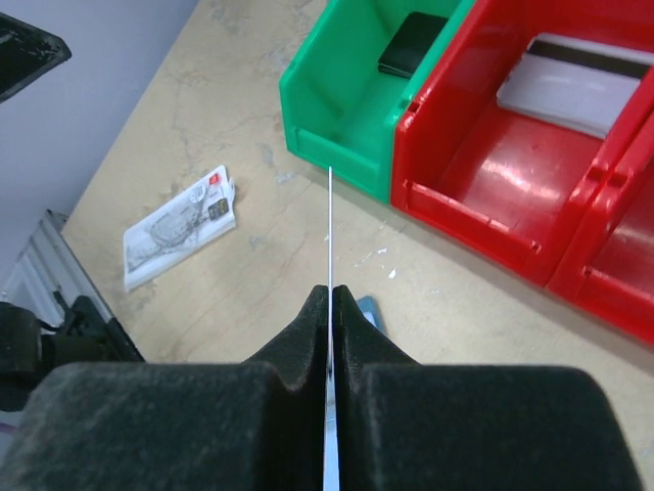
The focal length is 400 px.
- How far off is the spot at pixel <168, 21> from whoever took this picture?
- Approximately 0.592 m
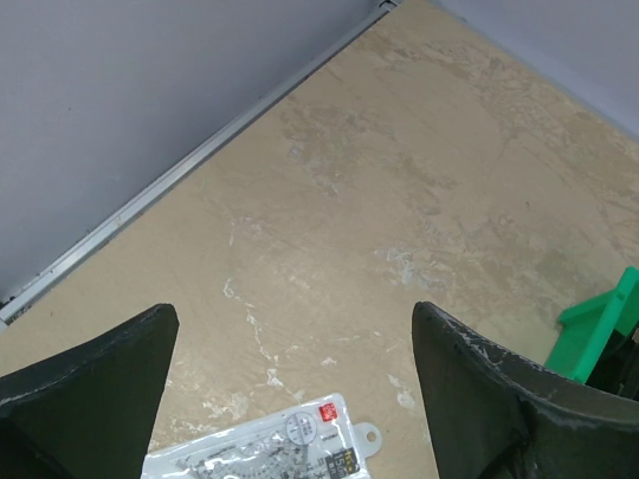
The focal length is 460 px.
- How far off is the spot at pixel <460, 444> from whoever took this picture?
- Approximately 0.101 m
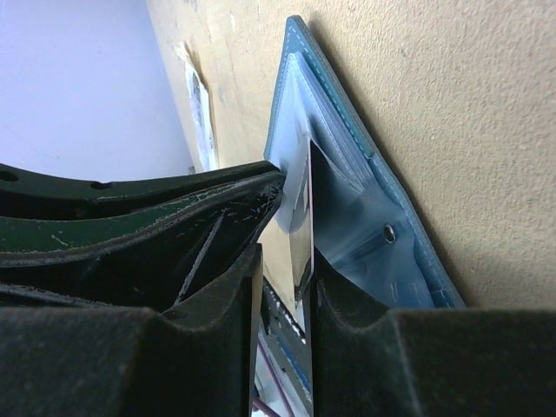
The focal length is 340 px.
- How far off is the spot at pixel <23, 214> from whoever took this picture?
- Approximately 0.125 m
